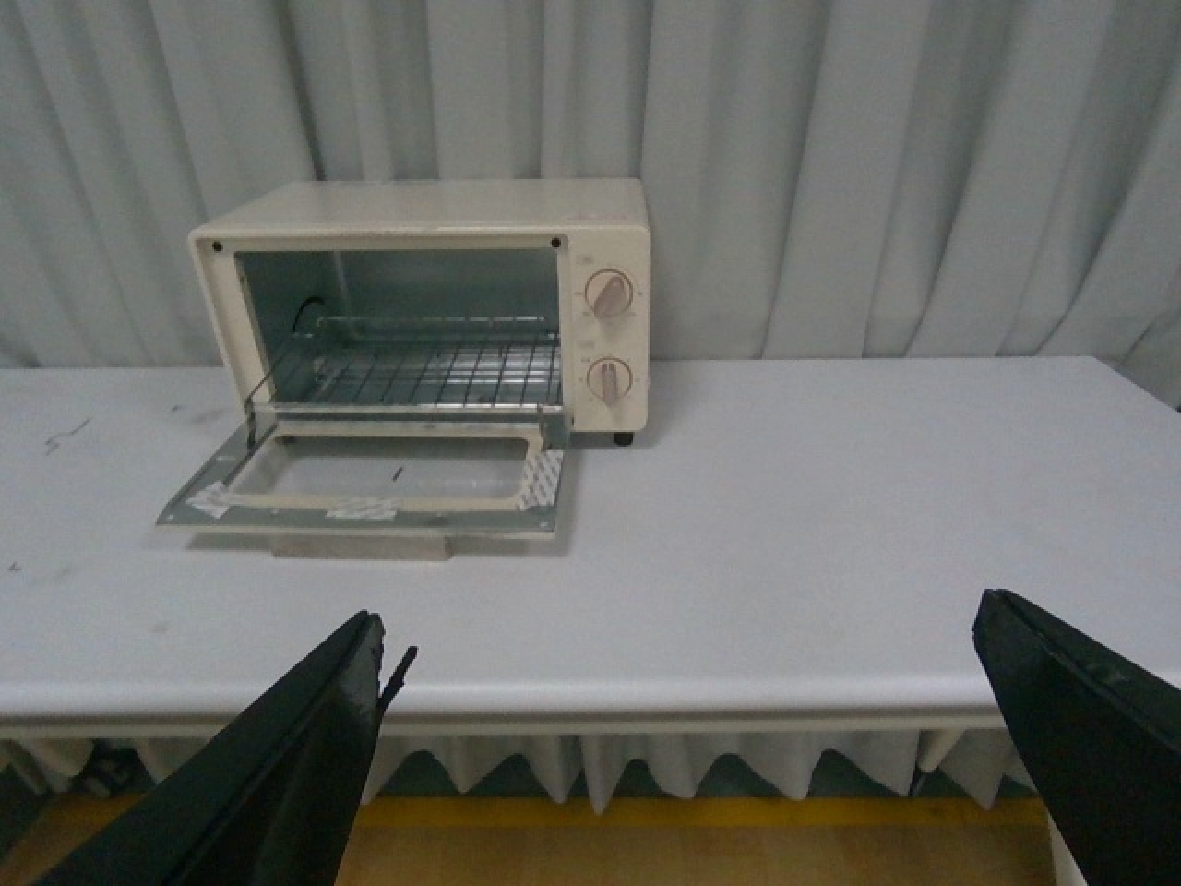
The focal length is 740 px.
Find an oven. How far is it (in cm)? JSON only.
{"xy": [425, 336], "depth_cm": 76.5}
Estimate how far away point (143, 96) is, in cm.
67.1
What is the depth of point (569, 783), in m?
0.970
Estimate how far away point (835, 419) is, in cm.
74.4
